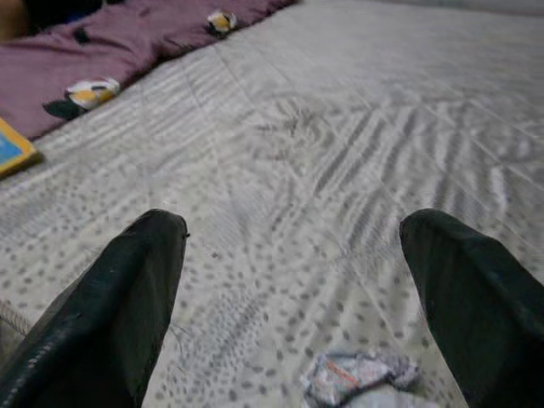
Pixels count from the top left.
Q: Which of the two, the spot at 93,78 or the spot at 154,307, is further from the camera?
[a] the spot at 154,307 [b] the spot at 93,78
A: b
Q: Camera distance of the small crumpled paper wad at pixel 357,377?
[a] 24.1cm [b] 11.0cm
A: a
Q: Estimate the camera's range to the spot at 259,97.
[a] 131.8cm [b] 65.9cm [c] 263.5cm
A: b
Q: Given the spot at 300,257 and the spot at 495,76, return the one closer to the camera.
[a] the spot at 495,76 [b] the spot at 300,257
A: b
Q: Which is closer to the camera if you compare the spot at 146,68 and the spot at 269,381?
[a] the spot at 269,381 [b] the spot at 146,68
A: a
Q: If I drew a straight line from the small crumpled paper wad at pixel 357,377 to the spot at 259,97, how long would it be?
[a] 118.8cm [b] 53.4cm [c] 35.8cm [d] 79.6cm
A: b
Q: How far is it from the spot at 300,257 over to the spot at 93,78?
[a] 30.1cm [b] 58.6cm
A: b
